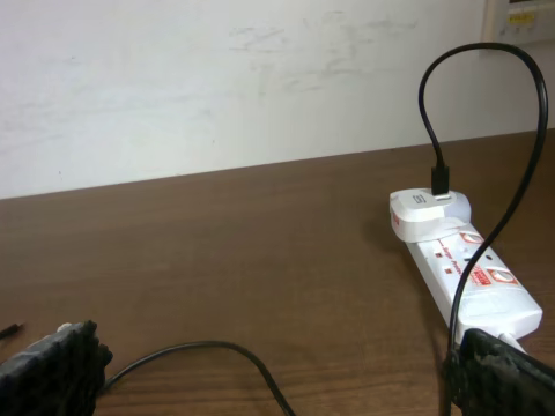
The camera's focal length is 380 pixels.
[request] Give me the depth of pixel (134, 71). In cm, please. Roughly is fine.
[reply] 54
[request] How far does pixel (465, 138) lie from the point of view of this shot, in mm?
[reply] 607
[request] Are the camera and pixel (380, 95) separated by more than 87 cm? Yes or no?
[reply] no
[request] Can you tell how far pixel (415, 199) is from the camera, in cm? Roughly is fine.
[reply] 36
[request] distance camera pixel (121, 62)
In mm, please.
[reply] 538
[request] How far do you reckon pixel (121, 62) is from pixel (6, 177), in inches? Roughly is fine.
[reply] 11
